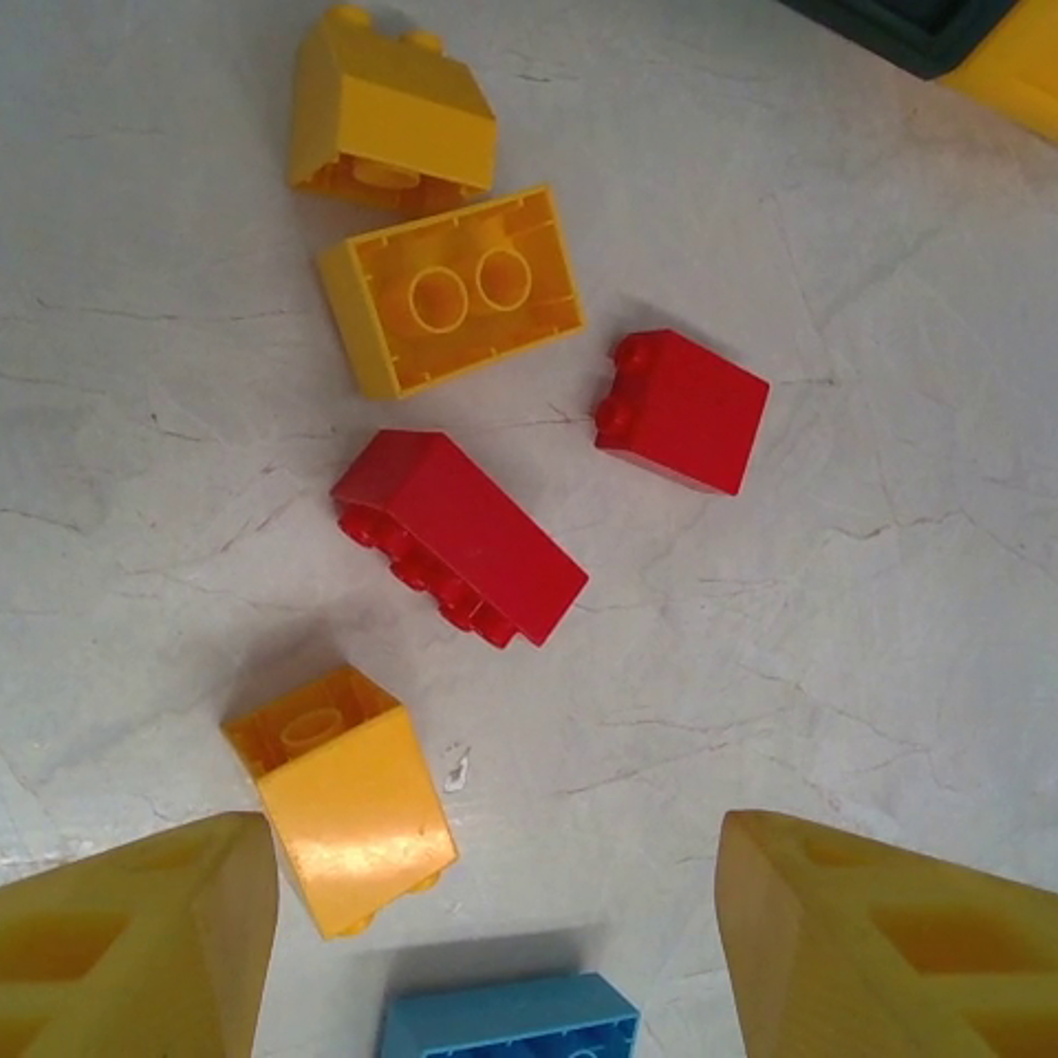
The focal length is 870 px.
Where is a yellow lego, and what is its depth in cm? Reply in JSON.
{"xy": [331, 754], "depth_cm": 16.4}
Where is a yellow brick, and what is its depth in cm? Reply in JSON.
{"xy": [444, 296], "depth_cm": 17.7}
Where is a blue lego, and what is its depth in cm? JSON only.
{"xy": [552, 1015], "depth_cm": 21.5}
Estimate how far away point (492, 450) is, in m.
0.208
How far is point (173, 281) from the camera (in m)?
0.169
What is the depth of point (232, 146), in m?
0.171
